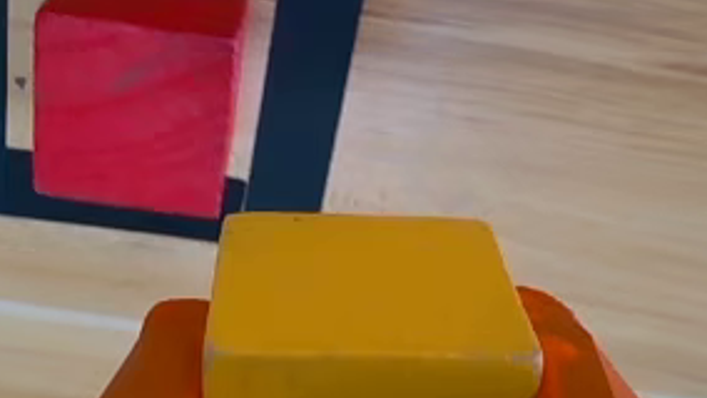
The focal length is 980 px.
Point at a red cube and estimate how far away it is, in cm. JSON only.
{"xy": [140, 46], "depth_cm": 18.9}
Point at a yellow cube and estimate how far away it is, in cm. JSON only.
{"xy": [372, 351], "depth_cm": 11.7}
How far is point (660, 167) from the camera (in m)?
0.25
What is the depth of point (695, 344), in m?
0.28
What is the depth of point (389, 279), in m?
0.13
